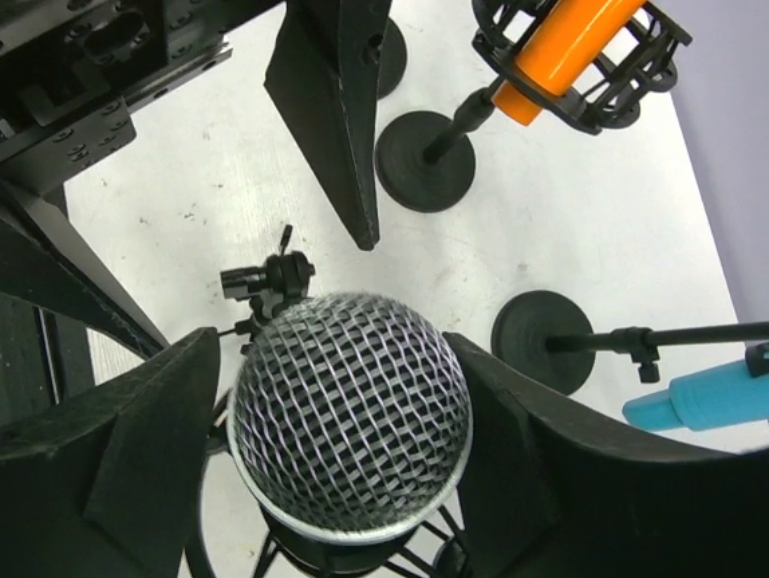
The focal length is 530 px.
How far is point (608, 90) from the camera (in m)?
0.259
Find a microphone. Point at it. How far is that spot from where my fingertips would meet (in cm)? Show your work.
Where the fingertips would meet: at (327, 342), depth ≈ 14.9 cm
Microphone: at (350, 404), depth ≈ 10.5 cm
Forward = object depth - fingertip depth = 10.5 - 14.9 = -4.4 cm
Right of the fingertips ≈ 0.5 cm
Down from the fingertips ≈ 0.7 cm
Straight-line distance = √(forward² + right² + down²) = √((-4.4)² + 0.5² + 0.7²) = 4.5 cm
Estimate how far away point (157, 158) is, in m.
0.514
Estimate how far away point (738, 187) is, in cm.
59.4
